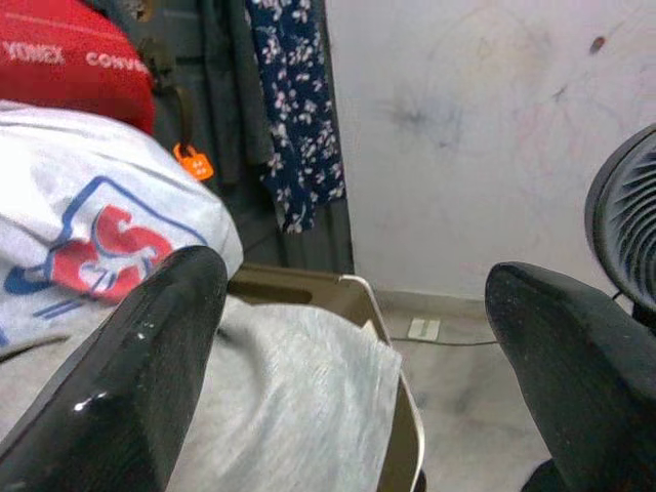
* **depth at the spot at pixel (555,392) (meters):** 0.076
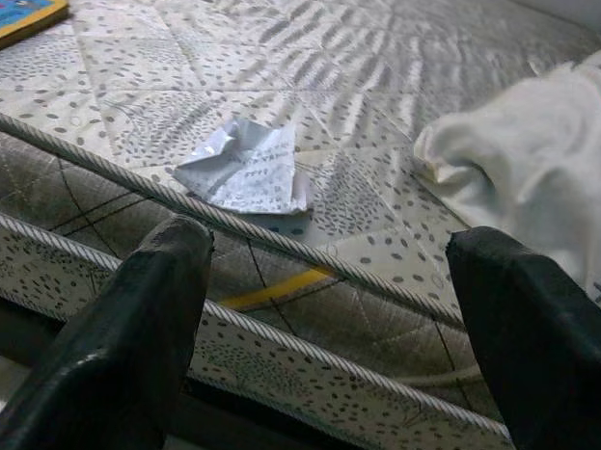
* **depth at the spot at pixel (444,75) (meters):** 0.607
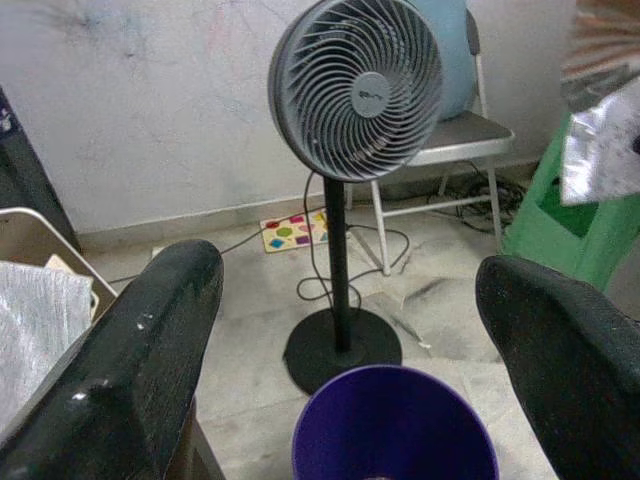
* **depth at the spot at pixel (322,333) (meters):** 1.061
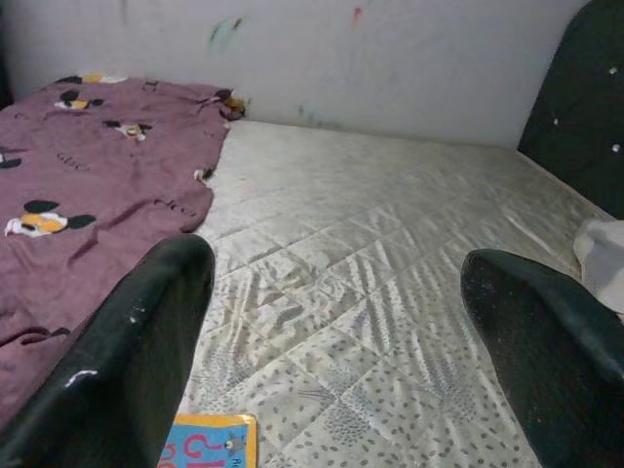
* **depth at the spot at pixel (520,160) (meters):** 1.407
